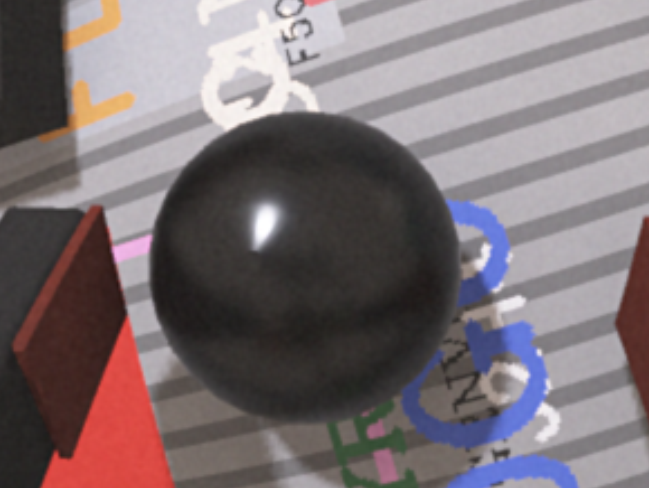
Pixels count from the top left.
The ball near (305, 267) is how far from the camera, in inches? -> 3.1 inches
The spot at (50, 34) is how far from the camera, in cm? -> 13.2 centimetres
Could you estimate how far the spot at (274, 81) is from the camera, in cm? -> 12.5 centimetres
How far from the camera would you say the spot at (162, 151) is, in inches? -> 5.1 inches
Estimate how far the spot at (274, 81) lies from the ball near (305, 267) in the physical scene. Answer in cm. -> 5.7 centimetres
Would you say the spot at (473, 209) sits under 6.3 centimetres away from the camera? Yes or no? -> no
